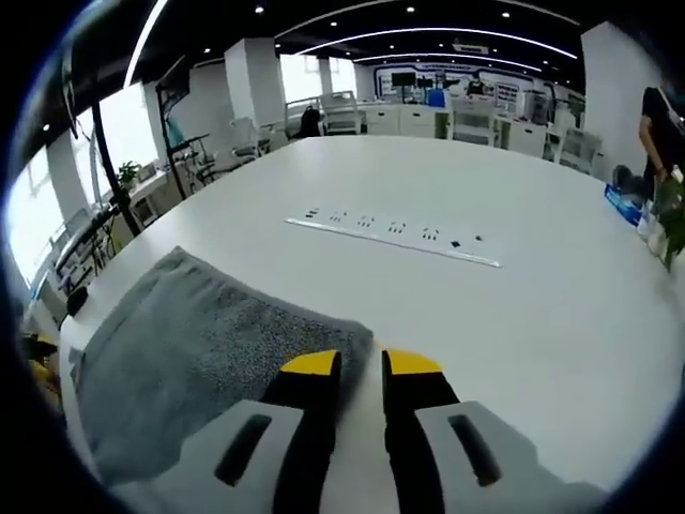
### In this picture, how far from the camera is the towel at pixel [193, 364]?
140 millimetres from the camera.

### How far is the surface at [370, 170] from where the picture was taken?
443 millimetres, roughly.

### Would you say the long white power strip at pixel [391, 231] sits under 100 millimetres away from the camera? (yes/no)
No.

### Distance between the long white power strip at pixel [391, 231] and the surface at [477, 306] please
approx 135 millimetres

